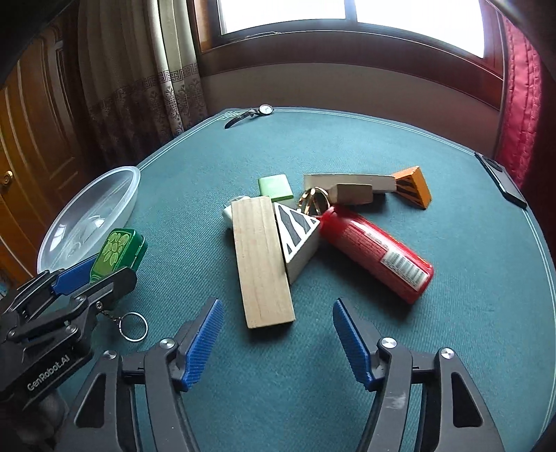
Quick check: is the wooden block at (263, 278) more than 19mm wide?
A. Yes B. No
A.
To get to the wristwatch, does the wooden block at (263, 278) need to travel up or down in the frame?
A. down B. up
B.
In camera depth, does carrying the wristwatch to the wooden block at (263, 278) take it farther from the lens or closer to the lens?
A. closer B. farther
A.
